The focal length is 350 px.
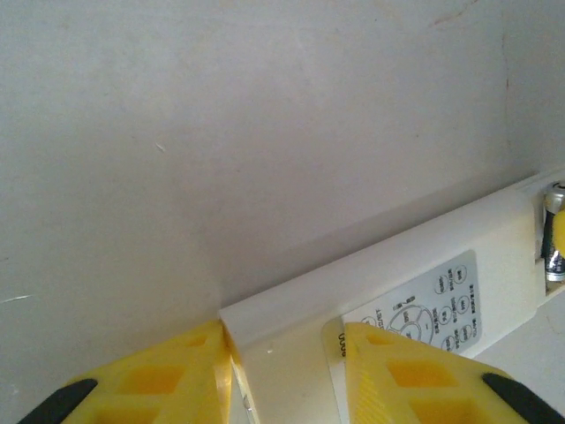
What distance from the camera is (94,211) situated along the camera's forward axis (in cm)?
7.8

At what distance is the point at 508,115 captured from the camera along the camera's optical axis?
137 millimetres

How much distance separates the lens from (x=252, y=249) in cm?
9.7

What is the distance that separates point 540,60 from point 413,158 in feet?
0.26

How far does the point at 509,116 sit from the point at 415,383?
11.8 cm

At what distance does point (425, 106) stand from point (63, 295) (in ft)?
0.39

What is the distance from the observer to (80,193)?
0.251 ft

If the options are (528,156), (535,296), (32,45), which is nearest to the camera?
(32,45)

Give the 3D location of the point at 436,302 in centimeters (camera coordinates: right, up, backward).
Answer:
(4.6, -2.7, -10.2)

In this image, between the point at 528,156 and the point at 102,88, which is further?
the point at 528,156

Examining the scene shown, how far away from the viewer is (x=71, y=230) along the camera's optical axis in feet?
0.25

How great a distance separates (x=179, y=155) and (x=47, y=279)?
0.04 m

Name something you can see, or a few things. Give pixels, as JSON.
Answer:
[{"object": "battery", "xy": [555, 241]}]

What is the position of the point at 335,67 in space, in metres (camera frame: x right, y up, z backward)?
(0.015, 0.042, -0.100)

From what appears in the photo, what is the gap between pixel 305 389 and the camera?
87 mm

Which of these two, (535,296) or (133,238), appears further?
(535,296)

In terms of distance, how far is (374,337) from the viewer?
8.1 cm

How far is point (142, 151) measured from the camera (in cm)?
8.1
